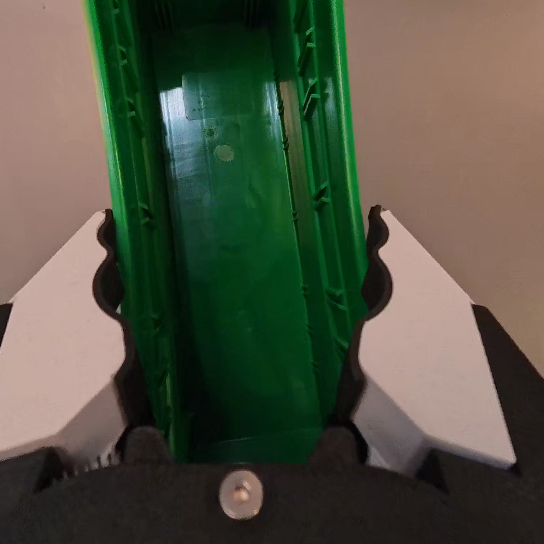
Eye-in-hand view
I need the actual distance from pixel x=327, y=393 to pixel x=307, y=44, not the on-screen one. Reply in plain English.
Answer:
Estimated: 18 cm.
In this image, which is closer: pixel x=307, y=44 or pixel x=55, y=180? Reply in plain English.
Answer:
Pixel x=307, y=44 is the nearer one.
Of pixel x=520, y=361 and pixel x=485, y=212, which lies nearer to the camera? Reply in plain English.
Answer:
Pixel x=520, y=361 is the nearer one.
